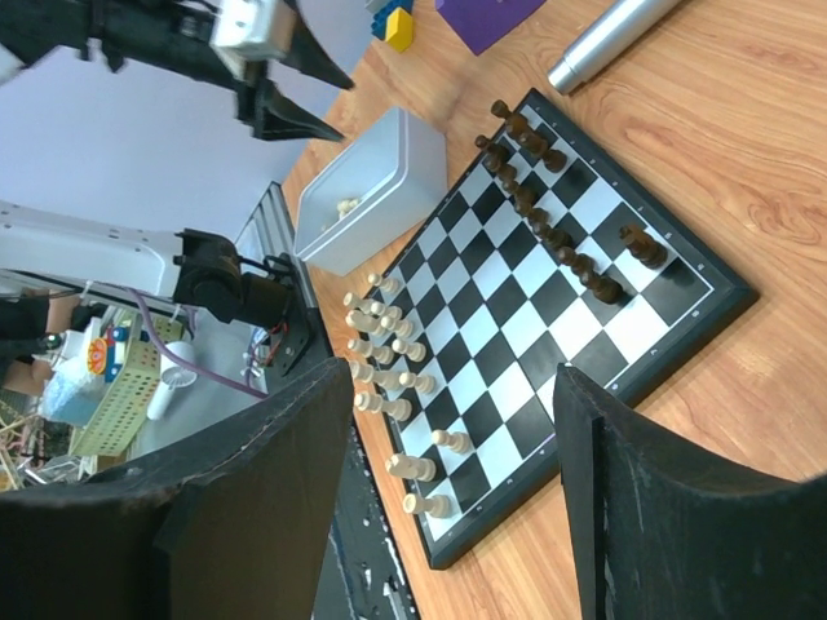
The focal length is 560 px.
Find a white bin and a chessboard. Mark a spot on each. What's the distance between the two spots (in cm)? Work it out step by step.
White bin: at (366, 168), depth ~ 62.4 cm
Chessboard: at (499, 306), depth ~ 42.4 cm
Offset across the image ~ 20.9 cm
Depth offset = 62.4 - 42.4 = 20.0 cm
Straight-line distance = sqrt(offset across the image**2 + depth offset**2) = sqrt(20.9**2 + 20.0**2) = 28.9 cm
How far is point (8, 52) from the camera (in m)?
0.427
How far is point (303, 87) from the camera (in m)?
0.842
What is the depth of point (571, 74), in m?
0.443
